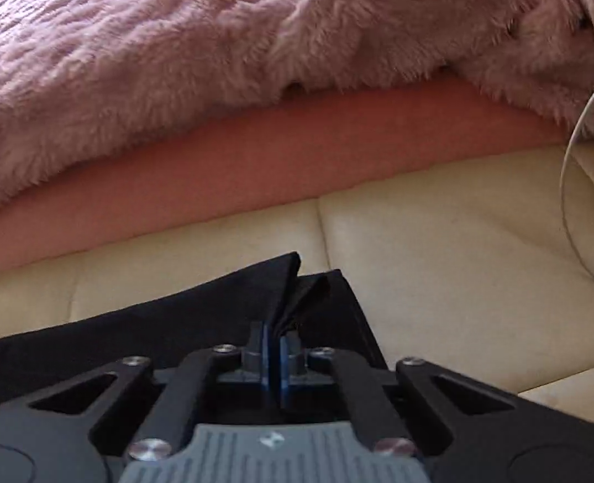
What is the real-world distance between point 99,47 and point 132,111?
7.9 centimetres

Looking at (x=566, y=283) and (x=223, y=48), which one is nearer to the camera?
(x=566, y=283)

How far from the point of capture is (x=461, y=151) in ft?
0.874

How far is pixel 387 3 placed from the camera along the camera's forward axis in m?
0.239

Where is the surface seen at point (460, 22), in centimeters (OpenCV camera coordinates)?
(11.8, -15.3, 24.2)

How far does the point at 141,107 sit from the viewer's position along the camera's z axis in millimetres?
279

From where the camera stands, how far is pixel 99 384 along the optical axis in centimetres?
7.4

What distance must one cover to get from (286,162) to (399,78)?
10.5 centimetres

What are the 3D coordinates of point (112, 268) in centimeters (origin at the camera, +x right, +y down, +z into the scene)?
(-13.3, 2.0, 27.3)

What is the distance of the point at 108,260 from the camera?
0.912 ft

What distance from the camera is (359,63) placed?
270 mm

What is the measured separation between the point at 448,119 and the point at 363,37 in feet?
0.283

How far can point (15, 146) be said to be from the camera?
301mm

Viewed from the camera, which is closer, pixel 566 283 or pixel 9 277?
pixel 566 283

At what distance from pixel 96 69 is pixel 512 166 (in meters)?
0.323

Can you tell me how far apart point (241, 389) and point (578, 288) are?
0.199 metres

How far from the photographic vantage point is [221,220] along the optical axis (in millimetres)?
274

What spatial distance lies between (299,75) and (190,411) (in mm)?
256

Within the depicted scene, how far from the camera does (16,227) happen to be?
0.327 meters

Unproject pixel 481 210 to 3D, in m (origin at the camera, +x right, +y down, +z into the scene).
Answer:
(0.111, -0.018, 0.227)

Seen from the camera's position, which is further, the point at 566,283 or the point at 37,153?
the point at 37,153
